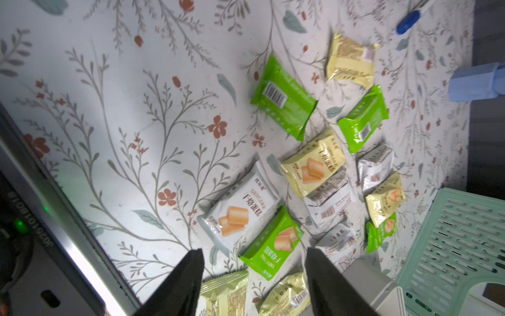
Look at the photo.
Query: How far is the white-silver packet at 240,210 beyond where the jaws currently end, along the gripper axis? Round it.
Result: Roughly 8 cm.
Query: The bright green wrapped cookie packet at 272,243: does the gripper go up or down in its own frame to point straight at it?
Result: Down.
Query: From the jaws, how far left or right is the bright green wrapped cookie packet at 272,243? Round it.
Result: 2 cm to the right.
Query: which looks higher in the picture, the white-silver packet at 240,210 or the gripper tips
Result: The white-silver packet at 240,210.
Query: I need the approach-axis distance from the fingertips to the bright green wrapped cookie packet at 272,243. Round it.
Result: Roughly 8 cm.
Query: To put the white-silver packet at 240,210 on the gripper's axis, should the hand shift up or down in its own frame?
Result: Down.
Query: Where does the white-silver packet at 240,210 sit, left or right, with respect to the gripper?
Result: Left.
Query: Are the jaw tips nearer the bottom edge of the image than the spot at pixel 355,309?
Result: No.
